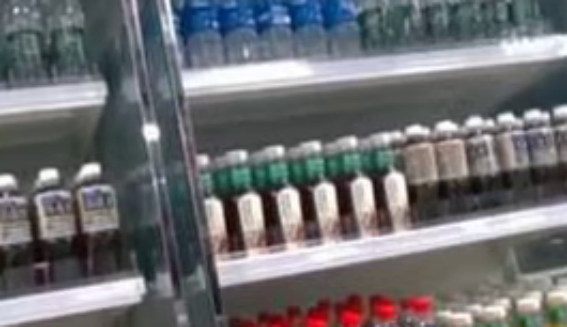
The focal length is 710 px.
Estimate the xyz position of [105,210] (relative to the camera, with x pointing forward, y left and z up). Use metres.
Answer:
(1.135, 0.293, -0.076)

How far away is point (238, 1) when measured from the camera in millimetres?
1356

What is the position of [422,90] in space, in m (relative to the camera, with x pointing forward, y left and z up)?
(1.606, -0.285, 0.149)

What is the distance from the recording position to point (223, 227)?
121.9 cm

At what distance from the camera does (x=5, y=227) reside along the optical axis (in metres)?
1.053

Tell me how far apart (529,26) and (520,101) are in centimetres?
22.4

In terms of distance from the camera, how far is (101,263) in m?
1.122

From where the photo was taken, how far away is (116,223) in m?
1.138

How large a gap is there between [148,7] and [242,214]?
0.378m

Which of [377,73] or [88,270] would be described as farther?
[377,73]

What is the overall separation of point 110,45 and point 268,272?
459 millimetres

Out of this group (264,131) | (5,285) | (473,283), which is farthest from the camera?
(473,283)

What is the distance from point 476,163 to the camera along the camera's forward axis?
57.36 inches

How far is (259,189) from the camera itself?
127.3cm

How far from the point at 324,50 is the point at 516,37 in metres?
0.446

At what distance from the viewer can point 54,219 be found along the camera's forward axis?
1.093 m

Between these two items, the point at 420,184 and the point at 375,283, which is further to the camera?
the point at 375,283

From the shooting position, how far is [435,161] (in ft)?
4.649

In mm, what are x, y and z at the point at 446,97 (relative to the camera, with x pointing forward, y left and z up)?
(1720, -357, 144)

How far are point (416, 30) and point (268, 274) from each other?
61.8cm

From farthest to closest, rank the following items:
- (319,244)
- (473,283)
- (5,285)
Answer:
(473,283)
(319,244)
(5,285)

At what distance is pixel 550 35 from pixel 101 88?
0.977m
